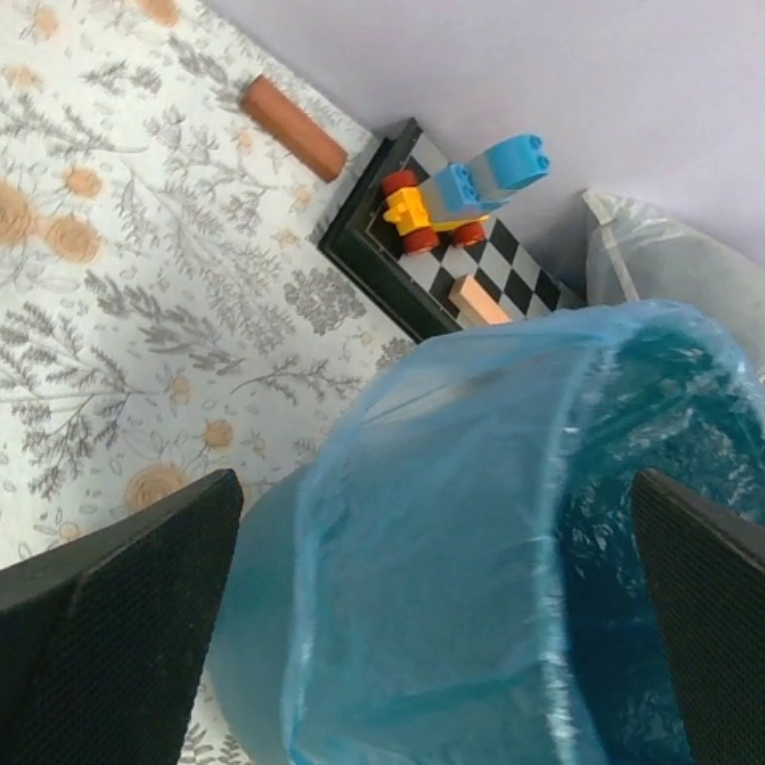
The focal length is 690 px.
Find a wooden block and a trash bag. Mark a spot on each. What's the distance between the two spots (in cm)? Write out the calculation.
Wooden block: at (268, 107), depth ≈ 51.4 cm
Trash bag: at (657, 262), depth ≈ 63.8 cm
Offset across the image ≈ 34.4 cm
Depth offset = 63.8 − 51.4 = 12.4 cm
Straight-line distance = √(offset across the image² + depth offset²) = √(34.4² + 12.4²) = 36.6 cm
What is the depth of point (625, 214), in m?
0.66
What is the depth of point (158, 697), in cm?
10.5
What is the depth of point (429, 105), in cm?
58.8
